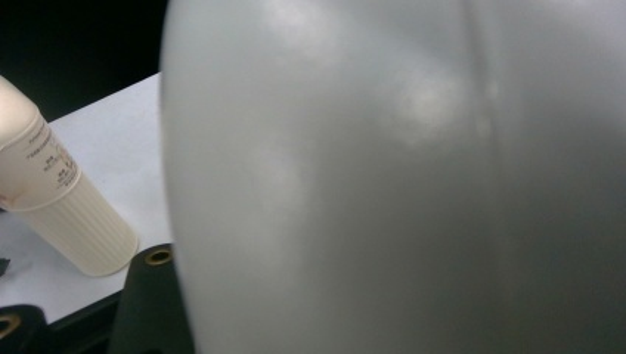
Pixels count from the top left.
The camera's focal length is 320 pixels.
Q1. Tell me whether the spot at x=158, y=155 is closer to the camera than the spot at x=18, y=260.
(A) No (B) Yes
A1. A

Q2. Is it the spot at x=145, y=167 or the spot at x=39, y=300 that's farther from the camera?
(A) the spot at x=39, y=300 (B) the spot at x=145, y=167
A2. B

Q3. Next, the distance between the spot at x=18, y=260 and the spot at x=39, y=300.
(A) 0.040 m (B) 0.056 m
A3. B

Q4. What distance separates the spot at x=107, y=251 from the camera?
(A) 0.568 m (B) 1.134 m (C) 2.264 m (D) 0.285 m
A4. D

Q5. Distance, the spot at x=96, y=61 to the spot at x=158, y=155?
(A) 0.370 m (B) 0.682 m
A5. A

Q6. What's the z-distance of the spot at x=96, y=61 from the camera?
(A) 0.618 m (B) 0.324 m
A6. A

